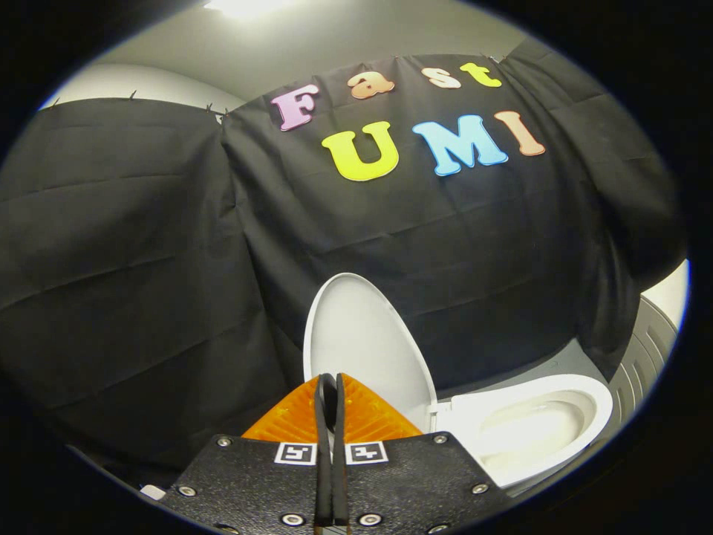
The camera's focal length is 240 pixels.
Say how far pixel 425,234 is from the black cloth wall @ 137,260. It comes to 102.0 cm.
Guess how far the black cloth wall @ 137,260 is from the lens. About 51.9 cm from the camera.
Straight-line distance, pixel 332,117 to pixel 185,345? Around 118.5 cm, point to point.
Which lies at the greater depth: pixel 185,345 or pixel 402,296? Pixel 402,296 sits farther back.
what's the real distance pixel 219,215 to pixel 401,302 Looks like 84.2 cm.
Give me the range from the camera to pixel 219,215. Roughly 85.7 cm from the viewpoint.
